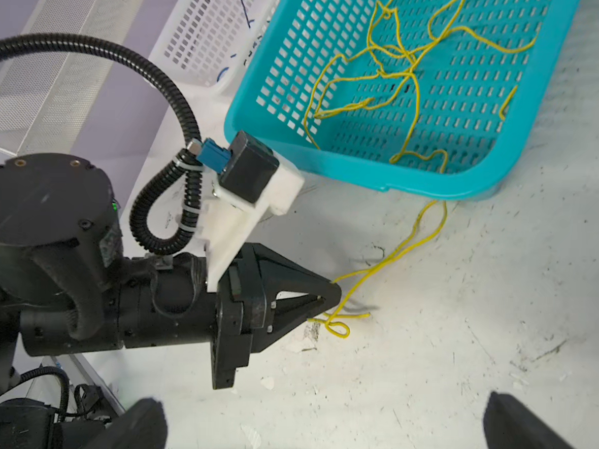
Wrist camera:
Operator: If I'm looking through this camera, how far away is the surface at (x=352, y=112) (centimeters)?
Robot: Approx. 37.6 cm
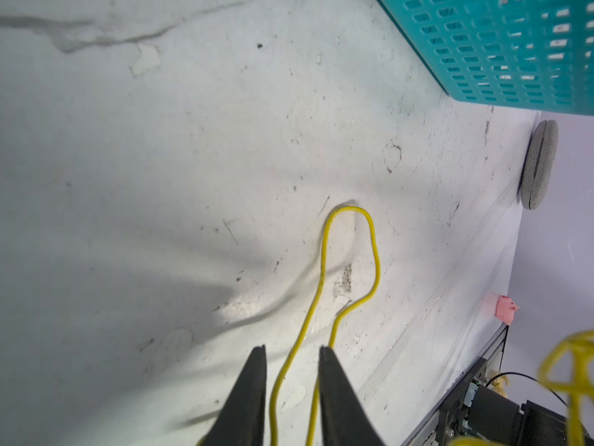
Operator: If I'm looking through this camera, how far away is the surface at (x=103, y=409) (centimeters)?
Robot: Approx. 8.4 cm
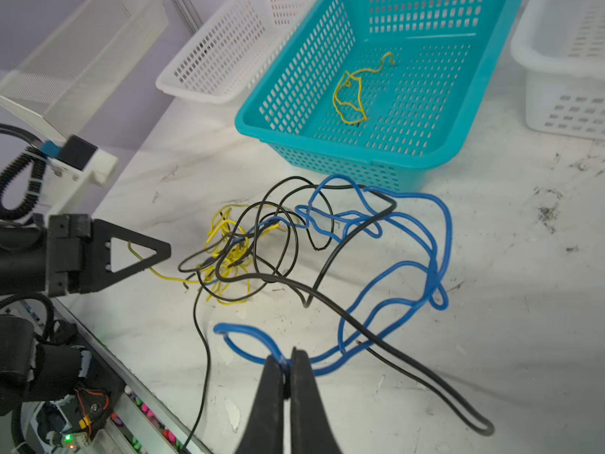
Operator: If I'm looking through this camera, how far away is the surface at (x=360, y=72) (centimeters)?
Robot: Approx. 43.8 cm
